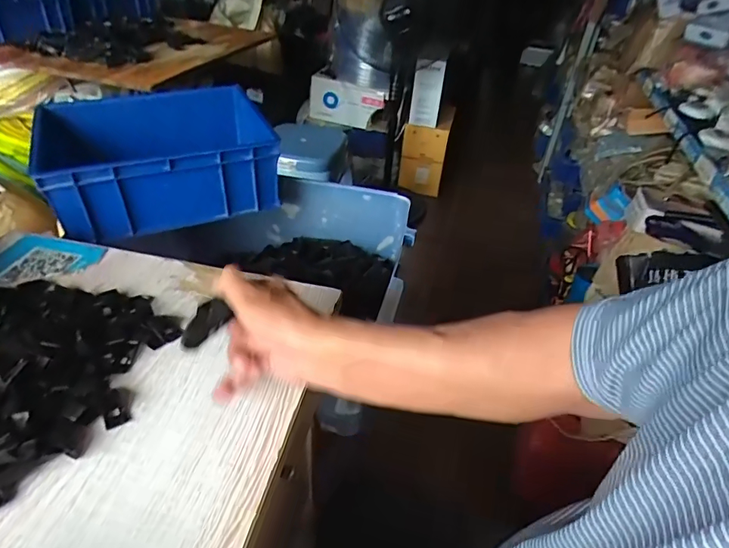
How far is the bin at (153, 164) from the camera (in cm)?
77.0
